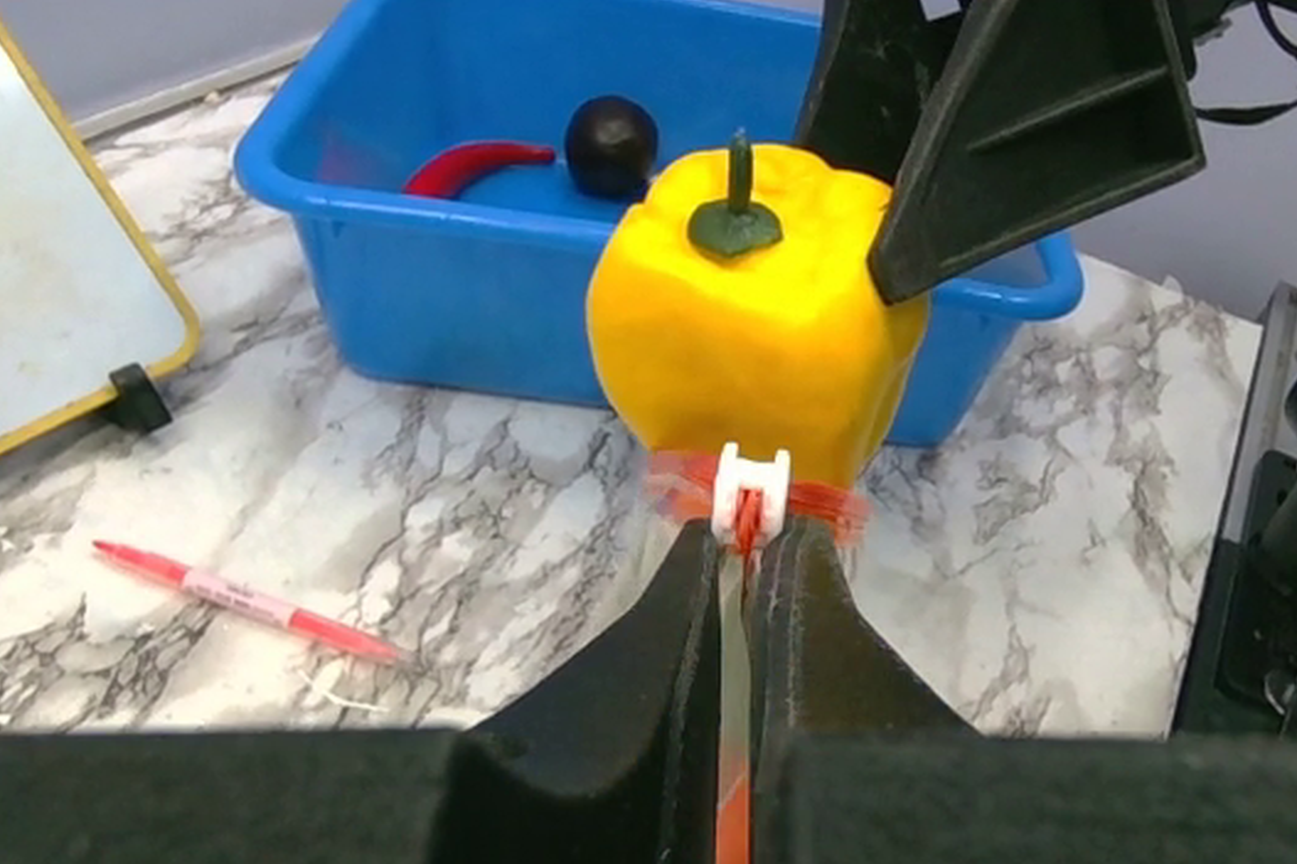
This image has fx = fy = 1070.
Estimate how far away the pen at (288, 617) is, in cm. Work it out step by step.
Physical span ~ 14.3 cm
Endpoints: (94, 543), (411, 664)
Apparent span = sqrt((411 - 94)**2 + (664 - 543)**2) = 339 px
Distance from the camera = focal length * physical span / apparent span = 1070 * 14.3 / 339 = 45.1 cm
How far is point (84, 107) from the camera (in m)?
0.682
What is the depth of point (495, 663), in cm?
43.9
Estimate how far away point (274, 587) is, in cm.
44.5
